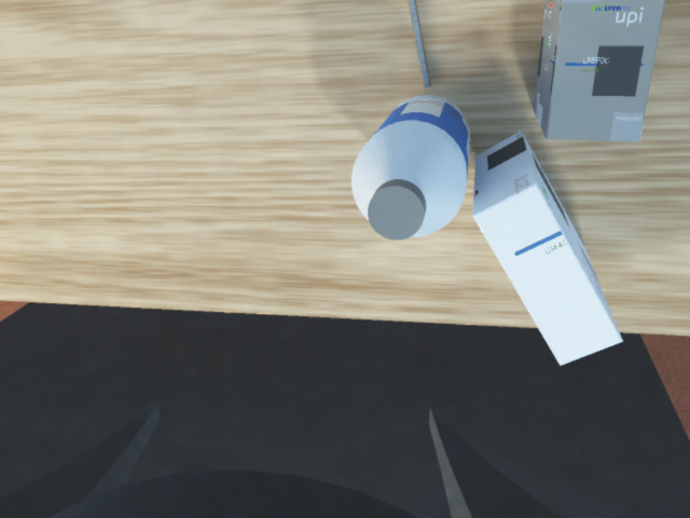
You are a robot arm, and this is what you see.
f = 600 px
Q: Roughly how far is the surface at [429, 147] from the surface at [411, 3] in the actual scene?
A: 15.7 cm
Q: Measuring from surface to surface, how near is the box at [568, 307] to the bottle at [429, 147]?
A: 0.6 cm
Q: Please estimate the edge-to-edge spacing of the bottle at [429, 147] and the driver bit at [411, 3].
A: 0.6 cm
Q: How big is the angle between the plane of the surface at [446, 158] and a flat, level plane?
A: 59 degrees
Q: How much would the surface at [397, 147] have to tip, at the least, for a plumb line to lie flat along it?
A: 31 degrees
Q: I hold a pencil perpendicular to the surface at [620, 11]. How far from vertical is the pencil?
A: 0 degrees
